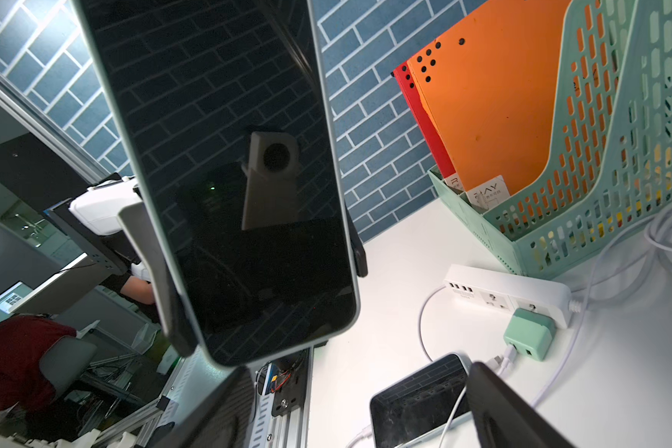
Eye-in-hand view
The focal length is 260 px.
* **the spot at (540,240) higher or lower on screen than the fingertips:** Higher.
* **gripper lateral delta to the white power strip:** 19.7 centimetres to the right.
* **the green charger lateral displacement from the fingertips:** 20.4 centimetres to the right.
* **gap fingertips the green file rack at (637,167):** 40.6 centimetres.
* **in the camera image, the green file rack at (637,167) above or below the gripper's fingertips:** Above.
